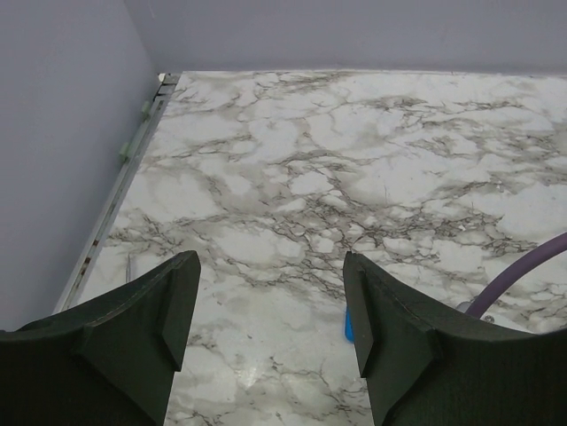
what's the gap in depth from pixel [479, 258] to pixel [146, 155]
about 136 mm
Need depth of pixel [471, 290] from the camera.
about 387 mm
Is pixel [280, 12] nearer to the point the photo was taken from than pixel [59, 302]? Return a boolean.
false
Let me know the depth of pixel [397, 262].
about 413 mm
